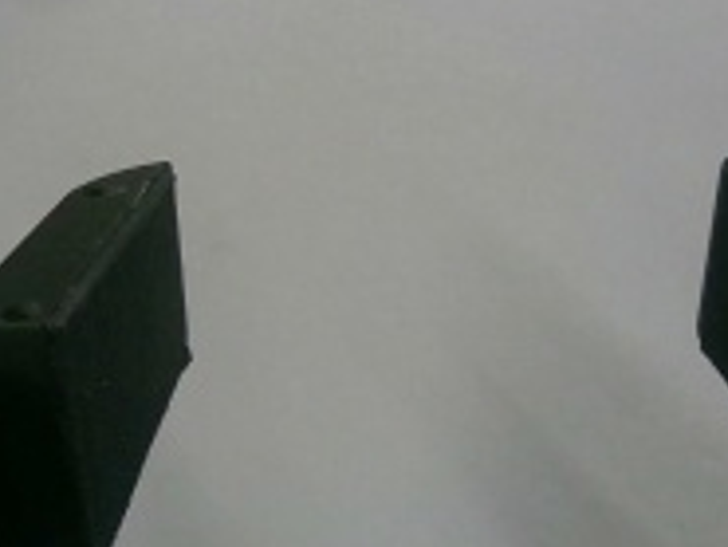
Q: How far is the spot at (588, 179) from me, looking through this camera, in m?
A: 0.197 meters.
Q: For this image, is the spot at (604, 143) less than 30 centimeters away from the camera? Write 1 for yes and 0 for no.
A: 1
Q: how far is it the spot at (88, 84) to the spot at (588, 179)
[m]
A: 0.168 meters.
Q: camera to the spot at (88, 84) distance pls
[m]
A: 0.278 meters.
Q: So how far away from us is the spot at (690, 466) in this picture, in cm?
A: 15.3 centimeters.
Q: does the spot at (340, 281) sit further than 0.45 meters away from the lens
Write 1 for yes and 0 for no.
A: 0
